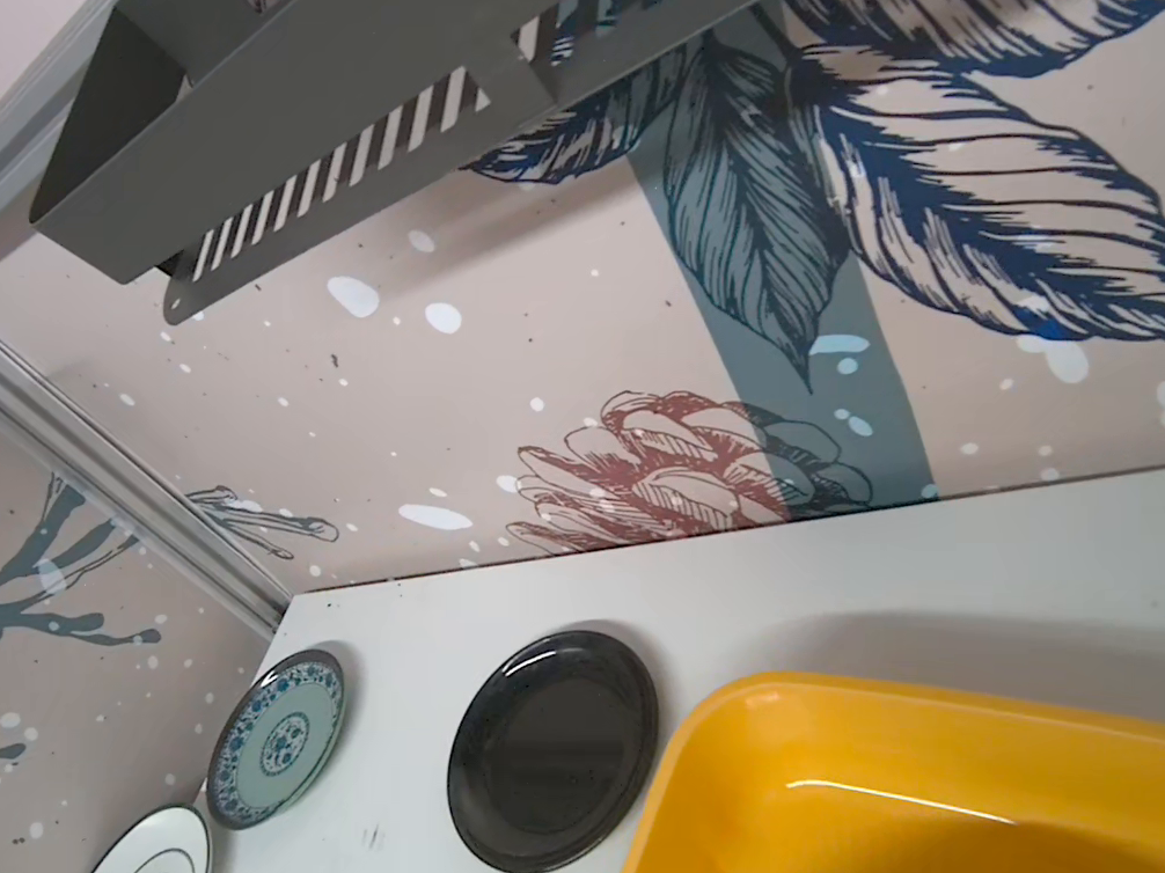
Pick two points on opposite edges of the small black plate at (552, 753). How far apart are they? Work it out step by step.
True span: about 15.0 cm
Edge pixels: (479, 858), (625, 645)
Span in the image = sqrt((625 - 479)^2 + (858 - 645)^2) = 258 px
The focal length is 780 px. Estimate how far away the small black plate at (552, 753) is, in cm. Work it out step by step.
Distance from the camera = focal length * true span / span in the image = 780 * 15.0 / 258 = 45.3 cm
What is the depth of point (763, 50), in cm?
33.4
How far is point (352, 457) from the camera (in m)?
0.63
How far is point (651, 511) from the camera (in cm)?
56.4
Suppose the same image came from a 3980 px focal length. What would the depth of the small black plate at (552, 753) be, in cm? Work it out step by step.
Distance from the camera = focal length * true span / span in the image = 3980 * 15.0 / 258 = 231.4 cm
